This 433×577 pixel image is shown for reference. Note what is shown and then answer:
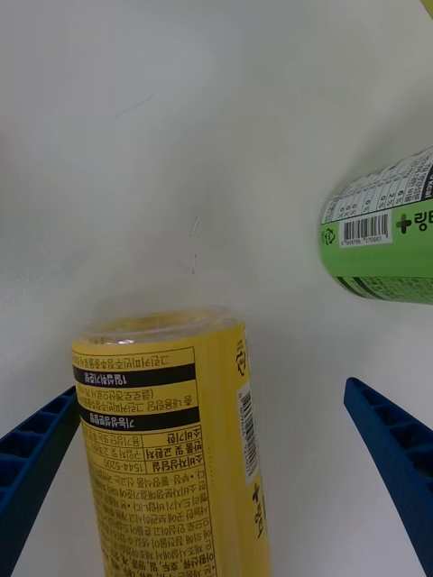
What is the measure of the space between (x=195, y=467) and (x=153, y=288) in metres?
0.08

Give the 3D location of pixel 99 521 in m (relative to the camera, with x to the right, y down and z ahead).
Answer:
(-0.039, 0.078, 0.118)

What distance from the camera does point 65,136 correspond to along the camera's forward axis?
15.3 cm

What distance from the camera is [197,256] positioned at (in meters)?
0.17

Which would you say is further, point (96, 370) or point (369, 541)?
point (369, 541)

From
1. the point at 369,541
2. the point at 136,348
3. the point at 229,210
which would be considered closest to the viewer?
the point at 136,348

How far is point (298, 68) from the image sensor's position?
177 millimetres

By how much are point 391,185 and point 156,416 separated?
4.59 inches

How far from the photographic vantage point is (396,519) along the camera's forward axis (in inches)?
7.99

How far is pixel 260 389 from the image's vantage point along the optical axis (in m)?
0.18

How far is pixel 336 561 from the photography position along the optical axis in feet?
0.64

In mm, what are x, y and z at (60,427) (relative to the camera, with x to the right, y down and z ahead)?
(-54, 48, 122)

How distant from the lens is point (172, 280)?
6.54 inches

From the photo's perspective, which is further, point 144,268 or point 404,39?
point 404,39

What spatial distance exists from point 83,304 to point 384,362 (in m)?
0.16

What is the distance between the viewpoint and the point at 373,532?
0.20 m

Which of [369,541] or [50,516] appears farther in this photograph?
[369,541]

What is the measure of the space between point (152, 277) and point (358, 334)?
0.11m

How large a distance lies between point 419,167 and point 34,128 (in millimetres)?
153

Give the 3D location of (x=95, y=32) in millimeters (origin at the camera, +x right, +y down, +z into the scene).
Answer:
(-53, -113, 154)

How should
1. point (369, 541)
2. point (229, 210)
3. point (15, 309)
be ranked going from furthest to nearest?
point (369, 541) → point (229, 210) → point (15, 309)

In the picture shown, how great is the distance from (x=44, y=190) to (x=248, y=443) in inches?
5.16

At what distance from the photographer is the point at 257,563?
12.1 centimetres
